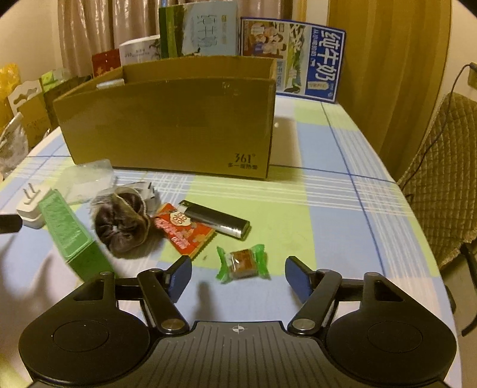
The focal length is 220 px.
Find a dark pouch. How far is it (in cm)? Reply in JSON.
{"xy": [122, 224], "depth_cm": 17.8}
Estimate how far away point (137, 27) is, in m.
1.064
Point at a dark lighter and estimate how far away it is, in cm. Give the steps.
Location: (215, 220)
Edges: (177, 207), (249, 232)
Size in pixels = √((249 − 177)² + (232 − 207)²) = 76 px
Physical size ≈ 8.3 cm
Distance = focal length × physical size ÷ size in pixels = 220 × 8.3 ÷ 76 = 24.0 cm
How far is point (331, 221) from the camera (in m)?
0.239
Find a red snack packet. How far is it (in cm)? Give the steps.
Location: (184, 230)
Edges: (172, 245), (188, 218)
Size in pixels = √((188 − 172)² + (245 − 218)²) = 31 px
Physical size ≈ 3.1 cm
Distance = focal length × physical size ÷ size in pixels = 220 × 3.1 ÷ 31 = 22.0 cm
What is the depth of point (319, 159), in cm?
33.3
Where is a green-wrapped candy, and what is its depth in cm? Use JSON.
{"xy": [242, 263], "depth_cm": 18.4}
